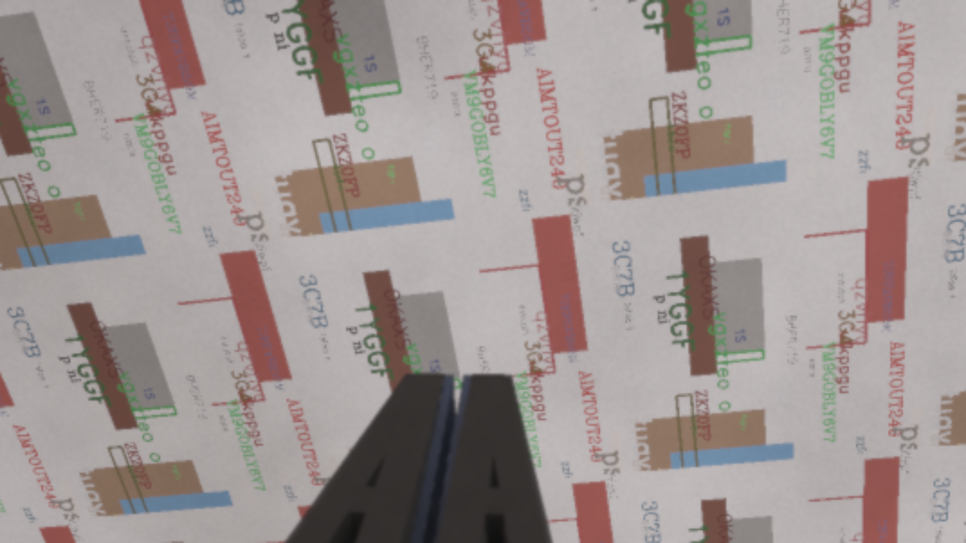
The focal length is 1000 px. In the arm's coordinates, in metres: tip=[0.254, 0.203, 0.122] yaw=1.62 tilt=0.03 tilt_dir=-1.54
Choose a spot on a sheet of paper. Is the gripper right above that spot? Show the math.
Sheet of paper: pixel (581, 213)
Where the gripper would land: (513, 180)
Gap right in the image ≈ 0.013 m
Gap up in the image ≈ -0.007 m
Image right, in the arm's axes = (cos(yaw), sin(yaw)) = (cos(1.62), sin(1.62)) = (-0.049, 0.999)
Image up, in the arm's axes = (-sin(yaw), cos(yaw)) = (-0.999, -0.049)
Move = gap right × image right + gap up × image up = 0.013 × (-0.049, 0.999) + (-0.007) × (-0.999, -0.049) = (0.006, 0.013) m
New position = tip + move = (0.254, 0.203) + (0.006, 0.013) = (0.260, 0.216) m
Distance to move = √(0.006² + 0.013²) = 0.014 m
Lined up (within 0.02 m)? 0.014 < 0.02, so yes
